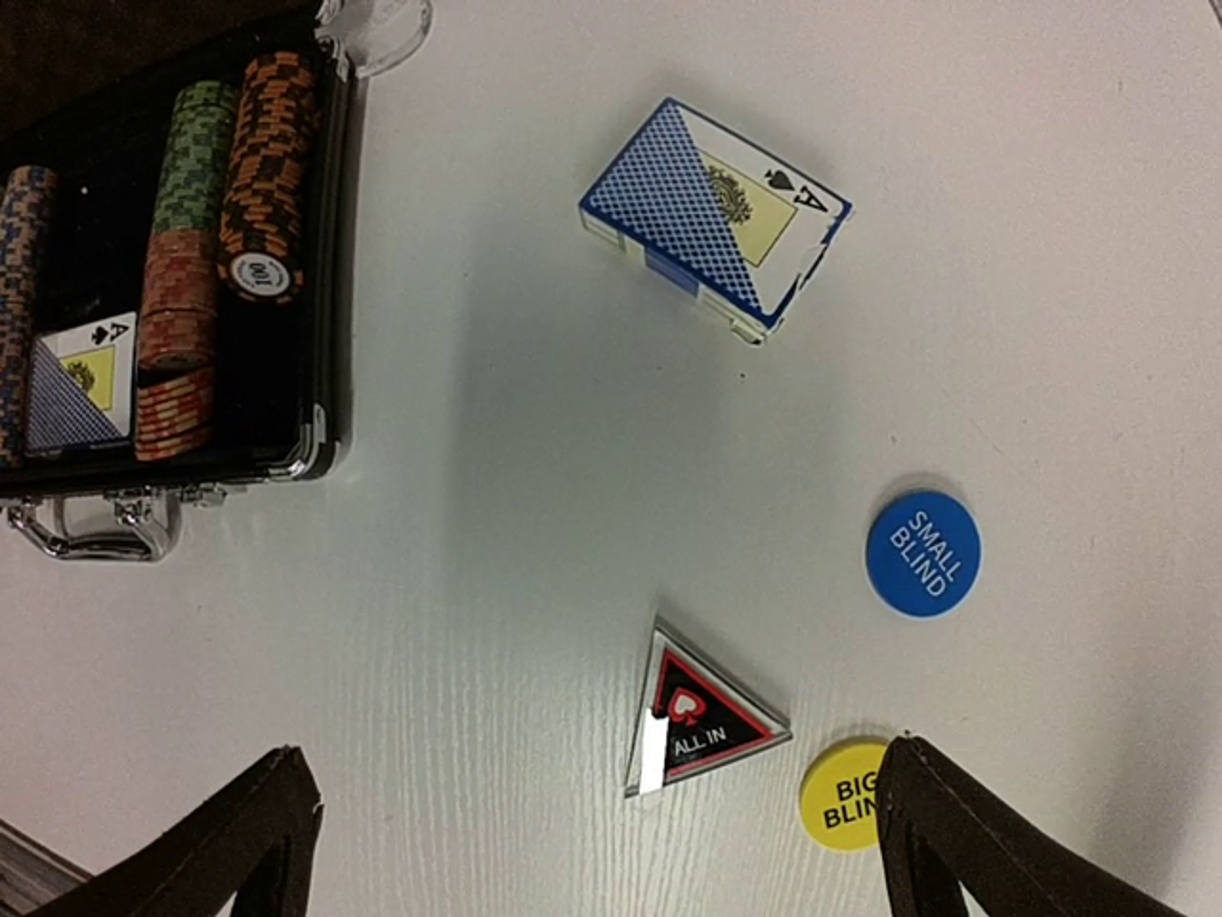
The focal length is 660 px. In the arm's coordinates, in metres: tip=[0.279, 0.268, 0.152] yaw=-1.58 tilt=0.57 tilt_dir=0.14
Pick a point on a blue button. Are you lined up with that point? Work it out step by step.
Blue button: at (923, 554)
Spot straight below the gripper: (631, 633)
Error right in the picture ≈ 0.117 m
Error up in the picture ≈ 0.026 m
Picture right, in the arm's axes = (cos(yaw), sin(yaw)) = (cos(-1.58), sin(-1.58)) = (-0.009, -1.000)
Picture up, in the arm's axes = (-sin(yaw), cos(yaw)) = (1.000, -0.009)
Move = error right × picture right + error up × picture up = 0.117 × (-0.009, -1.000) + 0.026 × (1.000, -0.009) = (0.025, -0.117) m
New position = tip + move = (0.279, 0.268) + (0.025, -0.117) = (0.304, 0.151) m
Length of the move = √(0.025² + (-0.117)²) = 0.120 m
Lined up (within 0.02 m)? 0.120 ≥ 0.02, so no
